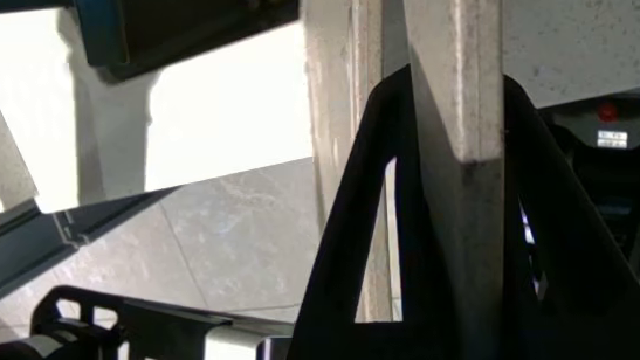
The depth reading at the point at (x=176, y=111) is 629 millimeters.
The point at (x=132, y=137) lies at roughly 674 millimeters from the camera.
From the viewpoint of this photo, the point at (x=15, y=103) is 754 millimeters away.
